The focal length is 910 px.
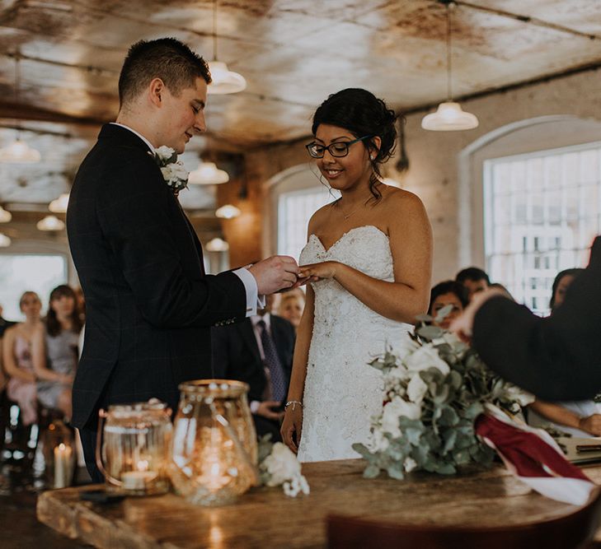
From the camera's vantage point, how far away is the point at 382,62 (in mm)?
8539

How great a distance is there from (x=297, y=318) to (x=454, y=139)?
3.15 metres

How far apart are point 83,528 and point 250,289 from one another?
3.09 feet

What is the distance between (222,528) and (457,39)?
6.81m

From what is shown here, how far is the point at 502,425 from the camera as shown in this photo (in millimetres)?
1855

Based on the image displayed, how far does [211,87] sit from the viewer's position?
6320 millimetres

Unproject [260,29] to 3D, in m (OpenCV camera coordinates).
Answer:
(-0.34, -2.07, 7.64)

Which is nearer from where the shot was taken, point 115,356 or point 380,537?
point 380,537

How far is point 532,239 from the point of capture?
31.4ft

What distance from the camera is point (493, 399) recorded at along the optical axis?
1989 mm

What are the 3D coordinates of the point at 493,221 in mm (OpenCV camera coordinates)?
(2128, -582, 9992)

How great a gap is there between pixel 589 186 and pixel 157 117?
7.24 metres

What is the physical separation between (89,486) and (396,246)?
150 cm

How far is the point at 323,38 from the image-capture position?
25.8 feet

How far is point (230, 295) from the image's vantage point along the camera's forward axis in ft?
7.75

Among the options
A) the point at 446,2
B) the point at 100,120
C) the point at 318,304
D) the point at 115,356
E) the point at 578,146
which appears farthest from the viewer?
the point at 100,120

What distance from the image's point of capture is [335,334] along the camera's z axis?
315 centimetres

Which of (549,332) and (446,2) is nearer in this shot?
(549,332)

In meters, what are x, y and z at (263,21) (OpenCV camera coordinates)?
(-0.30, -2.07, 7.42)

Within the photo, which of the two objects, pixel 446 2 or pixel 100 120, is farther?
pixel 100 120

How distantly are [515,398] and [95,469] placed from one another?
112cm

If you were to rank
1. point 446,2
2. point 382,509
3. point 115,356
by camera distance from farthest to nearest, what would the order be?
point 446,2 > point 115,356 > point 382,509

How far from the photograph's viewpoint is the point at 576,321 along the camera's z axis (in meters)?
1.44
